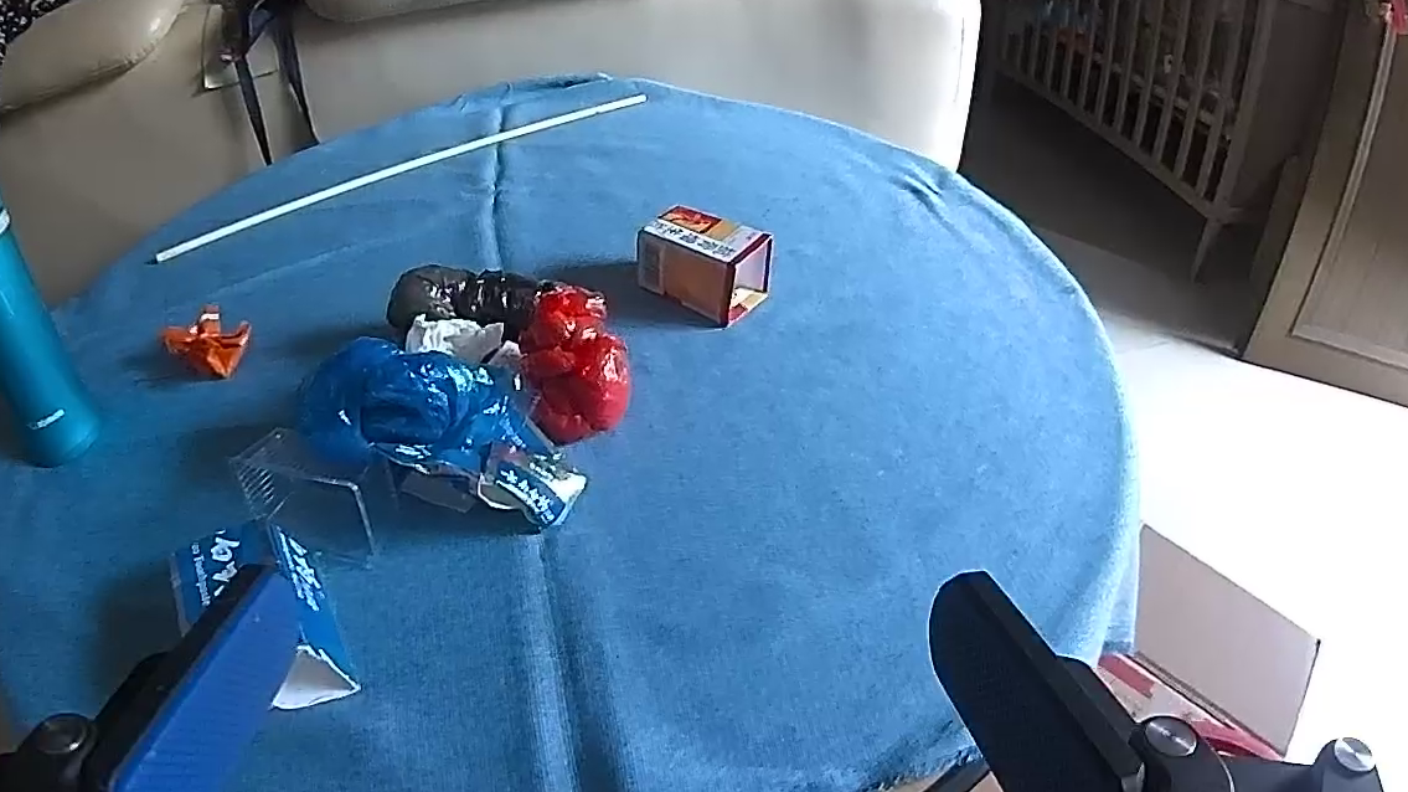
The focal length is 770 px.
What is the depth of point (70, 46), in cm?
77.4
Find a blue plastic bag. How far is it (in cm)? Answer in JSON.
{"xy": [398, 404], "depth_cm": 37.9}
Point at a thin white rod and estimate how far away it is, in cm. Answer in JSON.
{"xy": [402, 169], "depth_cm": 74.8}
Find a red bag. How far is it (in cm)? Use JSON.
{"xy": [584, 366], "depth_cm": 40.5}
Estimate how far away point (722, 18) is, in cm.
87.1
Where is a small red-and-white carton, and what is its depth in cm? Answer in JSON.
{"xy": [705, 261], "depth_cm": 49.5}
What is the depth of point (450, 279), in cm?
47.7
